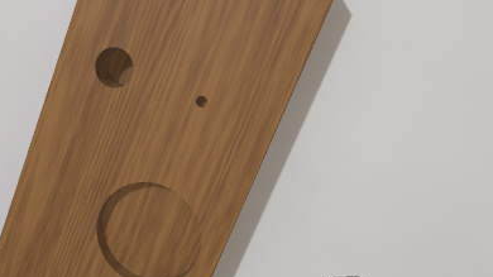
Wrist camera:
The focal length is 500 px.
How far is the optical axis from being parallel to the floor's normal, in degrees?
13 deg
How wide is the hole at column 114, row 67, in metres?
0.02 m
